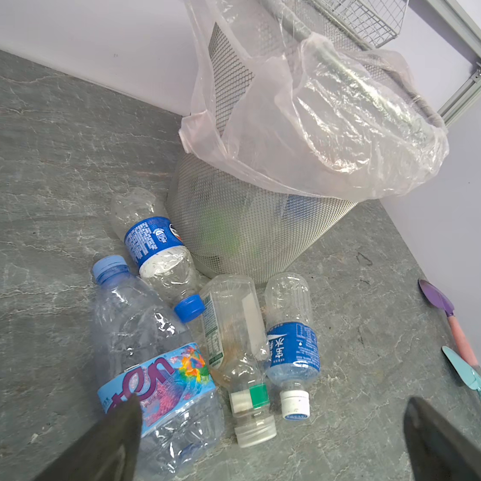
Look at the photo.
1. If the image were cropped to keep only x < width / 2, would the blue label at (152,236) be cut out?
no
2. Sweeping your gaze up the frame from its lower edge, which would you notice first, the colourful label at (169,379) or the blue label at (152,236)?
the colourful label
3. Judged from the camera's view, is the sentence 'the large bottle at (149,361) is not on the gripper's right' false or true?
true
